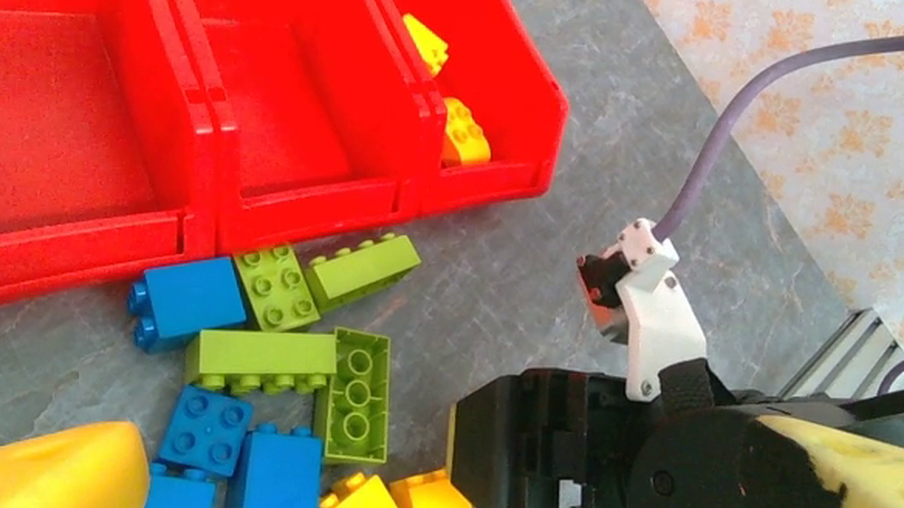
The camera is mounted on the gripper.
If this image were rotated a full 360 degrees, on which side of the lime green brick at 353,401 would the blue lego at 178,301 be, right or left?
Left

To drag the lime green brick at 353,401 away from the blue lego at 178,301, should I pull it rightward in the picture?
Yes

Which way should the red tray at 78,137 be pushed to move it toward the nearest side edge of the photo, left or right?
Left

